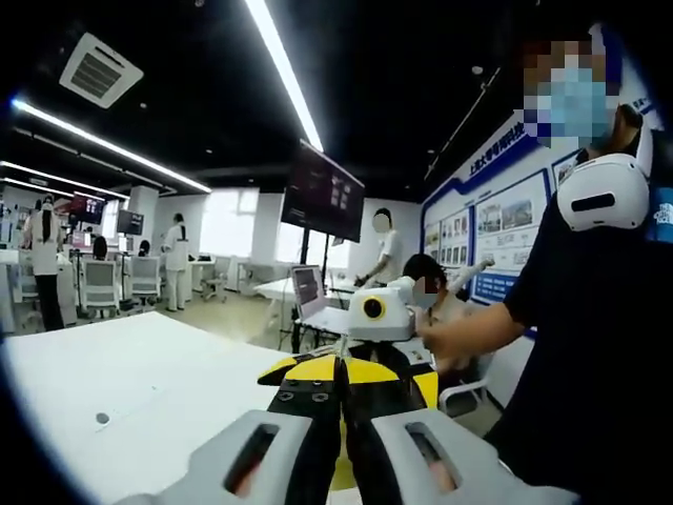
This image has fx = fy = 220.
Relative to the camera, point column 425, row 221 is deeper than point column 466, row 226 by 1.90 meters.
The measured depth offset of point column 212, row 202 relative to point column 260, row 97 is 2.94 meters.
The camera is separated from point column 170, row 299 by 2.75 meters.
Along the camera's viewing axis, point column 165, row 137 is 2.50 meters out.
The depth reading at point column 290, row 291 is 2.19 meters.
